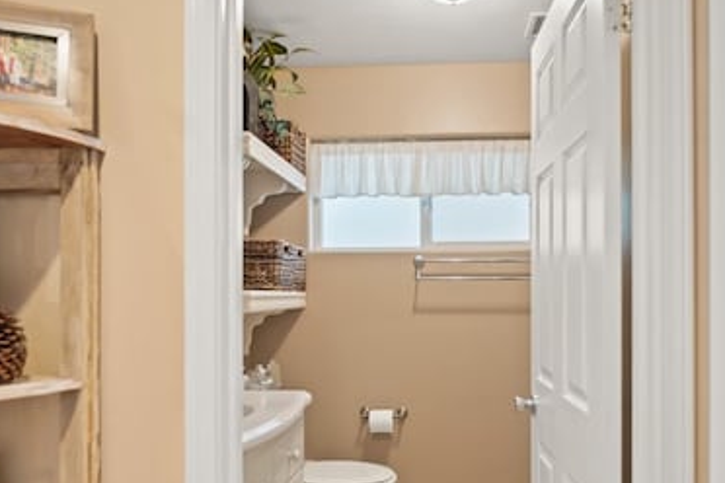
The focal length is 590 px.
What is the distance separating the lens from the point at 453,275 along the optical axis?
305cm

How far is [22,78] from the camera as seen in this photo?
1.12m

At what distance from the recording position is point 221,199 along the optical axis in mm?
1156

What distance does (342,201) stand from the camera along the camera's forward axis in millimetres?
3285

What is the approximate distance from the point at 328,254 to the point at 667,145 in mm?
2300

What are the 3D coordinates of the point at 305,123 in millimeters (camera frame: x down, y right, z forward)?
(-622, -294, 3201)

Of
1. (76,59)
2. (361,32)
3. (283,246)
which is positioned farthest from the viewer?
(361,32)

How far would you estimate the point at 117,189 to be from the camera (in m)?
1.20

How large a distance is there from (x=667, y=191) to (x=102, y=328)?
3.55 ft

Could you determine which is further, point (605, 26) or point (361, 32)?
point (361, 32)

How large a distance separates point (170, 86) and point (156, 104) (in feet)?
0.14

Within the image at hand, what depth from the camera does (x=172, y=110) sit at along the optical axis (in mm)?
1186

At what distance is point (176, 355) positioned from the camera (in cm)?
116

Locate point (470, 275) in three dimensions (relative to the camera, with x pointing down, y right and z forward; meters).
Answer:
(0.18, 0.57, 3.03)

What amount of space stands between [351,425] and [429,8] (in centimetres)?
206

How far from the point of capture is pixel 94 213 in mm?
1172

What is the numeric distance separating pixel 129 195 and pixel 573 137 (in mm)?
975

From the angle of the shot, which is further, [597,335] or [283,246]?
[283,246]

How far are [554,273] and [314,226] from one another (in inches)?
73.9

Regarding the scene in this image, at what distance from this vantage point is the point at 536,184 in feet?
6.01

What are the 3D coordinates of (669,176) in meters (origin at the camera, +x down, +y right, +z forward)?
(-0.11, 0.54, 0.99)

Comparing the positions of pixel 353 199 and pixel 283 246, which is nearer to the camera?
pixel 283 246

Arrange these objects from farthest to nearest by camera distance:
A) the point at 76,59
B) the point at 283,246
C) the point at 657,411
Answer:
1. the point at 283,246
2. the point at 76,59
3. the point at 657,411
